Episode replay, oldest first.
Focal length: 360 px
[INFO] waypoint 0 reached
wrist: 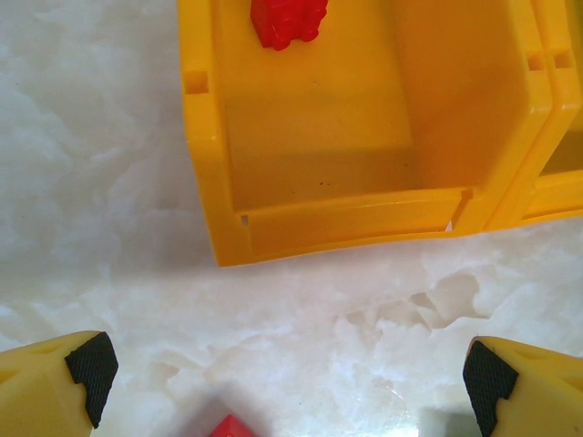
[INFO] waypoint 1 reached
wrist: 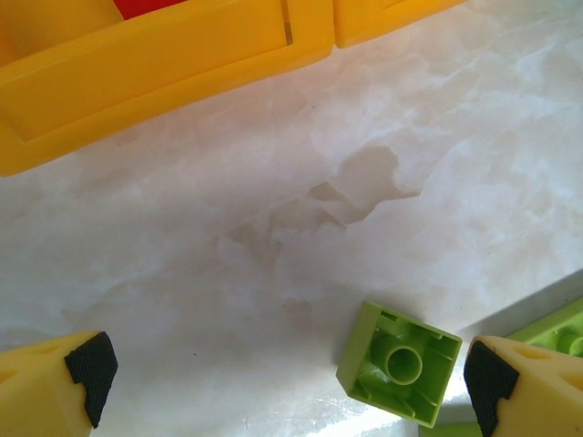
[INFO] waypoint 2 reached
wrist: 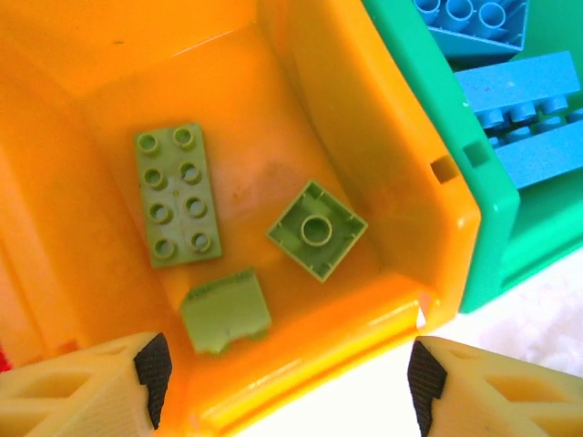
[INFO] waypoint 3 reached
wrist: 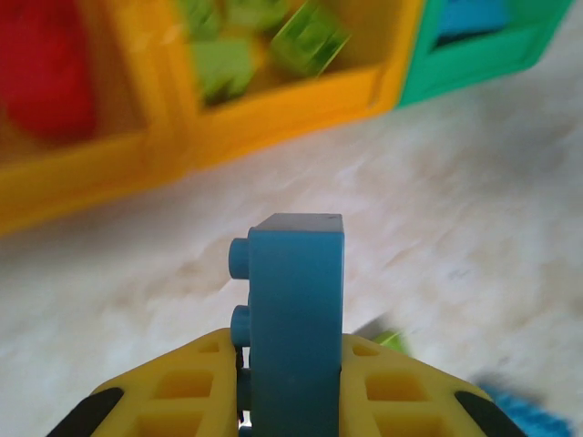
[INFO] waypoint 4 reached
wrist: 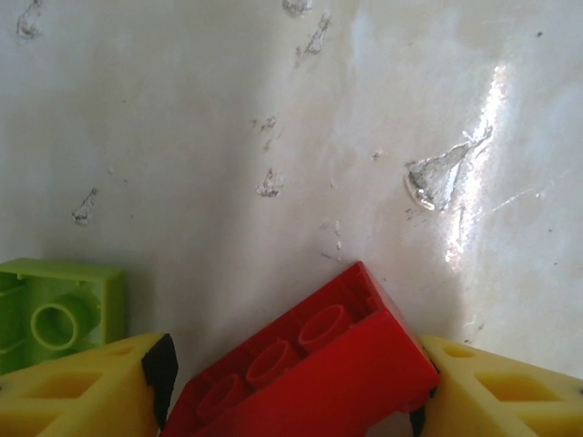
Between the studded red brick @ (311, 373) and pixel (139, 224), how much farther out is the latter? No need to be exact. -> 34 mm
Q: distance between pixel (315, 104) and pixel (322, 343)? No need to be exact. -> 59 mm
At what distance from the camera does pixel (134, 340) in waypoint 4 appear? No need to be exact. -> 85 mm
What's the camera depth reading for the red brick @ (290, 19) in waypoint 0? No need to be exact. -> 169 mm
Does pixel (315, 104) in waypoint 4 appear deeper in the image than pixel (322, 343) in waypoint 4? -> yes
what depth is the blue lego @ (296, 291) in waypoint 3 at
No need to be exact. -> 69 mm
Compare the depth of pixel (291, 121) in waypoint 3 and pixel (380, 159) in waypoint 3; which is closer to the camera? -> pixel (291, 121) in waypoint 3
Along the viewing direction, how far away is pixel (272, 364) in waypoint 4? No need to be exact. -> 78 mm
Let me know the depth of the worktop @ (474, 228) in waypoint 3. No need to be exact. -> 251 mm
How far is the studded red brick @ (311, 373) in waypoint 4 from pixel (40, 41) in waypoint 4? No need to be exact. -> 109 mm
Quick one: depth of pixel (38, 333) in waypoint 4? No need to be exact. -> 95 mm
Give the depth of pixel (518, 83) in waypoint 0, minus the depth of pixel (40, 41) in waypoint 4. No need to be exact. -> 27 mm
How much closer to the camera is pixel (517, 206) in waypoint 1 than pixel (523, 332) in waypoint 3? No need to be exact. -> 103 mm
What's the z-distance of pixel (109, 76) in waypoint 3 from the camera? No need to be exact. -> 188 mm
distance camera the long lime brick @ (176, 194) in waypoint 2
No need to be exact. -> 162 mm
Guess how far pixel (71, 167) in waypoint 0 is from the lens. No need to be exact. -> 173 mm
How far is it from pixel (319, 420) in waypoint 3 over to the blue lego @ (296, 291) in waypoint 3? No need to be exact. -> 23 mm
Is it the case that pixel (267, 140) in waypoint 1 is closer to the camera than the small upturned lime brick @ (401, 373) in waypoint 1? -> no
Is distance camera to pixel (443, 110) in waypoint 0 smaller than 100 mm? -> no
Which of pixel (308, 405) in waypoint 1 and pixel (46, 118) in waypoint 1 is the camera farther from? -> pixel (308, 405) in waypoint 1
